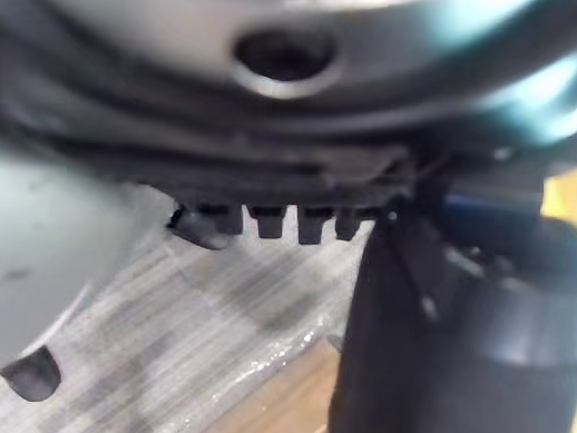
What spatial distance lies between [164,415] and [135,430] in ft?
0.193

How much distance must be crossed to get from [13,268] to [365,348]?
0.252ft

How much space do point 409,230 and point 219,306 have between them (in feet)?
2.084

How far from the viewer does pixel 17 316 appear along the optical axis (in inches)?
3.18

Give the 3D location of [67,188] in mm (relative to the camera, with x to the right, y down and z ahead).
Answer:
(-48, -6, 75)

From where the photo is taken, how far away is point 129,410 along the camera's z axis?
626mm

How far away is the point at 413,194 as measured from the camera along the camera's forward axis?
0.057 metres

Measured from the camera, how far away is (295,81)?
4.7cm

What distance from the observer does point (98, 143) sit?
53 mm

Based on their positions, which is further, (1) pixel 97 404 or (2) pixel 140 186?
(1) pixel 97 404

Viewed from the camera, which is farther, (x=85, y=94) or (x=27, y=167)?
(x=27, y=167)

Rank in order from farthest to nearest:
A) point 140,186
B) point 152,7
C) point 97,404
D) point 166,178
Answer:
point 97,404 > point 140,186 > point 166,178 > point 152,7

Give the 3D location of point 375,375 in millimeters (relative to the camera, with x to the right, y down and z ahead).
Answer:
(16, 29, 58)

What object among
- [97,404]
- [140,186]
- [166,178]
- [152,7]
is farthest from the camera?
[97,404]

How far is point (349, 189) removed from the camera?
0.227 ft

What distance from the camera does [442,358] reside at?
4.6 cm

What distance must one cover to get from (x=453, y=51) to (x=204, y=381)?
0.740 metres

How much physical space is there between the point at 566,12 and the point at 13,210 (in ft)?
0.311

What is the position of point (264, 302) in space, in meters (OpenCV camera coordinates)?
(-0.049, 0.176, 0.668)

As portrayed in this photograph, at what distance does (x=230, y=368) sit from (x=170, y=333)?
5.78 inches

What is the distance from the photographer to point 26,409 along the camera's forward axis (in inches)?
22.56

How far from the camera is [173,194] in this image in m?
0.078

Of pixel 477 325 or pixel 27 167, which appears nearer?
pixel 477 325
